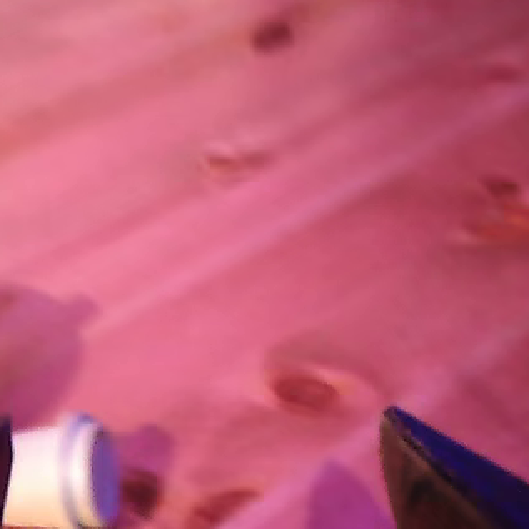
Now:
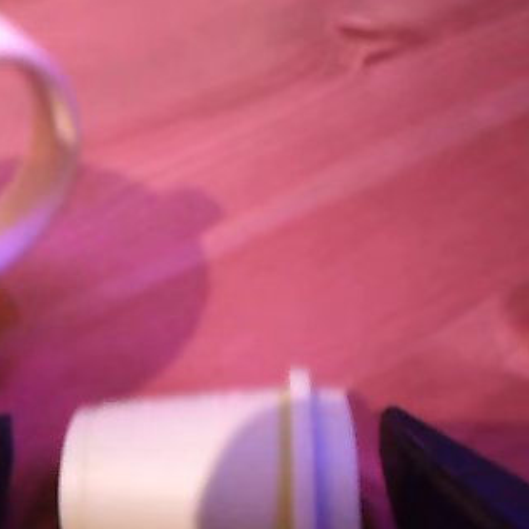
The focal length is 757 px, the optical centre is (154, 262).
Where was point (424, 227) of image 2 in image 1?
[228, 308]
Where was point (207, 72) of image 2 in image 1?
[109, 206]
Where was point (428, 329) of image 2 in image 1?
[210, 377]
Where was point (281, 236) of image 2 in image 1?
[133, 323]
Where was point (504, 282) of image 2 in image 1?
[269, 342]
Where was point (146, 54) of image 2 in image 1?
[70, 196]
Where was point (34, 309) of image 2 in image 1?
out of view
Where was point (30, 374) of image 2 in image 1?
out of view
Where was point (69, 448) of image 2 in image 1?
out of view
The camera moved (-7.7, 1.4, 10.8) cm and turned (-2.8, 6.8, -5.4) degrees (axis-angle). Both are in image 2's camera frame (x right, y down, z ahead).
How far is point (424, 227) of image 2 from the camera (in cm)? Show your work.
Match in image 1: (228, 308)
Lens distortion: small
Corrected for the turn = (228, 308) rotated by (2.8, -6.8, 5.4) degrees = (135, 273)
Shift in x = 135 − 424 = -289 px
Pixels from centre = 135 − 154 = -19 px
Depth = (focal length × move right − pixels from centre × move ahead) / shift = (757 × (-7.7) − (-19) × 10.8) / (-289) = (-5828.9 − (-205.2)) / (-289) = -5623.7 / (-289) = 19.5 cm
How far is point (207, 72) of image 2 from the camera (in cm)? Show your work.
Match in image 1: (109, 206)
Lens distortion: small
Corrected for the turn = (109, 206) rotated by (2.8, -6.8, 5.4) degrees = (25, 159)
Shift in x = 25 − 207 = -182 px
Pixels from centre = 25 − 154 = -129 px
Depth = (focal length × move right − pixels from centre × move ahead) / shift = (757 × (-7.7) − (-129) × 10.8) / (-182) = (-5828.9 − (-1393.2)) / (-182) = -4435.7 / (-182) = 24.4 cm
